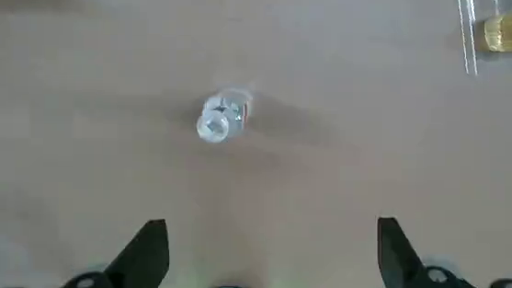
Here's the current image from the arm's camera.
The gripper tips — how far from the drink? Approximately 33.9 centimetres.
